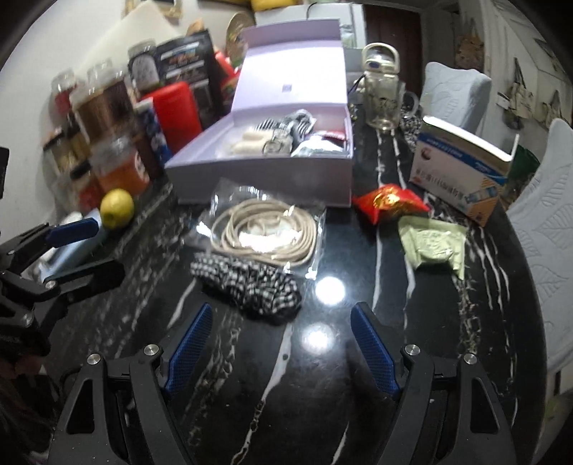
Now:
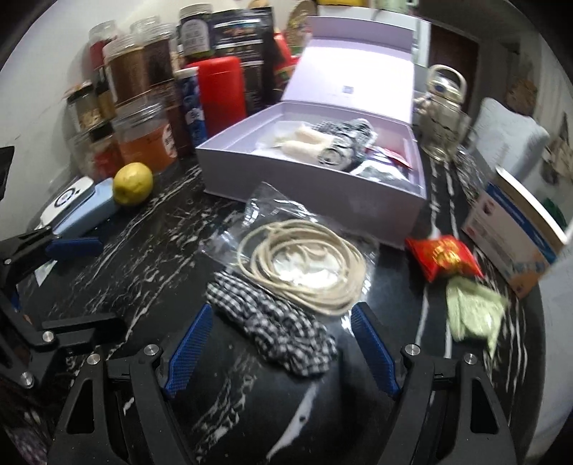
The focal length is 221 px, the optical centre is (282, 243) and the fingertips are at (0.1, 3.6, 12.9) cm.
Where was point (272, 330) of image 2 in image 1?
[241, 281]
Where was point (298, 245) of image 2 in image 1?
[256, 219]
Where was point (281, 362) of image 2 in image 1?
[255, 308]
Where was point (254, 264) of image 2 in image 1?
[223, 241]
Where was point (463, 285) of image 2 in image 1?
[413, 222]
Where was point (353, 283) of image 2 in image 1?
[306, 238]
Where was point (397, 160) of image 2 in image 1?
[333, 136]
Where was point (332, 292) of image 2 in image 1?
[289, 248]
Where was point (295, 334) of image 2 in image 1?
[261, 280]
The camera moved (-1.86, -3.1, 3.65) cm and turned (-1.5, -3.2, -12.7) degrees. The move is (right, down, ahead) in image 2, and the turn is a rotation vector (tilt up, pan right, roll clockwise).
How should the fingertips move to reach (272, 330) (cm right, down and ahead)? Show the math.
Same point in image 1: (241, 281)
Lens distortion: too large to triangulate
Depth ≈ 11.3 cm
Right of the camera ≈ -0.5 cm
Down from the camera ≈ 4.7 cm
From the fingertips = (right, down, depth) - fingertips = (-0.5, 4.7, 11.3) - (0.1, 3.6, 12.9) = (-0.6, 1.1, -1.6) cm
Would closing now pinch that exact spot? yes
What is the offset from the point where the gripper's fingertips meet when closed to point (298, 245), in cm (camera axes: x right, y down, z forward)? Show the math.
Same point in image 1: (256, 219)
Lens distortion: small
Without the rotation = (256, 219) rotated by (1.5, 3.2, 12.7) degrees = (275, 210)
Disparity in y = 210 - 245 = -35 px
Pixels from centre = 210 - 243 = -33 px
Depth = (focal length · move down - pixels from centre · move ahead) / disparity = (221 · (-3.1) - (-33) · 3.65) / (-35) = (-685.1 - (-120.45)) / (-35) = -564.65 / (-35) = 16.1 cm
Right of the camera = (x - centre x) · depth / focal length = (298 - 282) · 16.1 / 221 = 1.2 cm
Down from the camera = (y - centre y) · depth / focal length = (245 - 243) · 16.1 / 221 = 0.1 cm
From the fingertips = (right, down, depth) - fingertips = (1.2, 0.1, 16.1) - (0.1, 3.6, 12.9) = (1.1, -3.5, 3.2) cm
Would closing now pinch that exact spot? no
